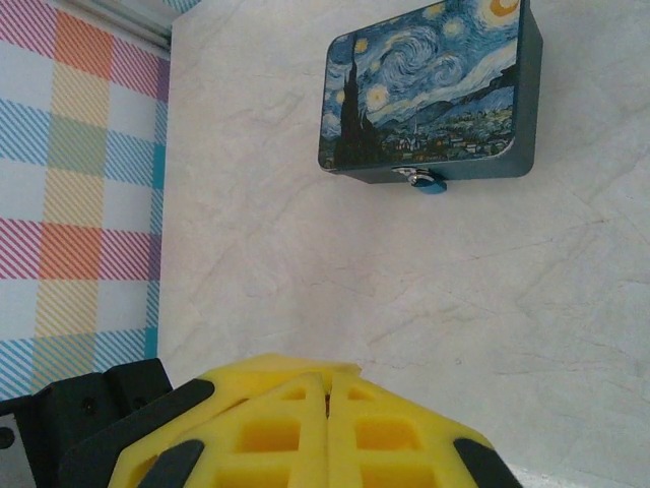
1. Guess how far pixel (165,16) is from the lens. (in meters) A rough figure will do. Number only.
0.72
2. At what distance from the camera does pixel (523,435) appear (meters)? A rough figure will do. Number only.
0.32
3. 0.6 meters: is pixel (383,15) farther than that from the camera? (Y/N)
N.
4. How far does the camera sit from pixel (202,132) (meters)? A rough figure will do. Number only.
0.64
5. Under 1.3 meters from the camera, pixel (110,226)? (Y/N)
Y.
